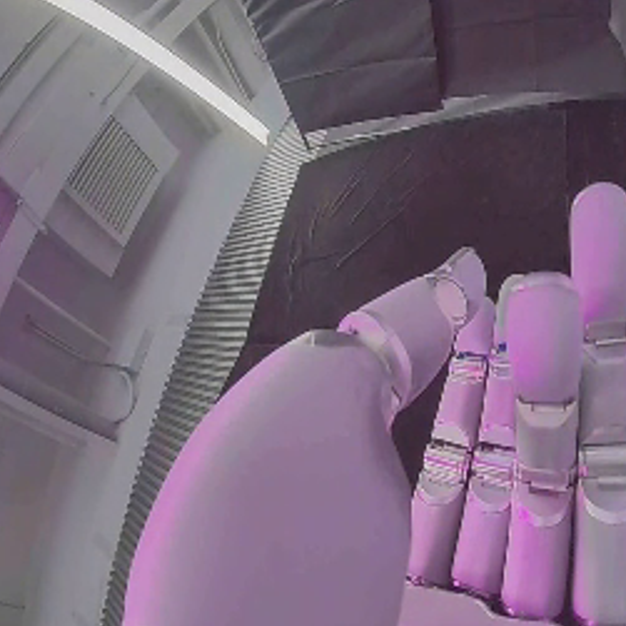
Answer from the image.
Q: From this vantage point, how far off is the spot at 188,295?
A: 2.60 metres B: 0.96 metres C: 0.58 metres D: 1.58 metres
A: D
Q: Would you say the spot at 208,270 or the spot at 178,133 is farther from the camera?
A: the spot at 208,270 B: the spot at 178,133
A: B
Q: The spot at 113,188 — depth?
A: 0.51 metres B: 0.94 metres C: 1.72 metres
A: C
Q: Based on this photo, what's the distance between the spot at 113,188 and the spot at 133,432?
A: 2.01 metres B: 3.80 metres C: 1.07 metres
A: C
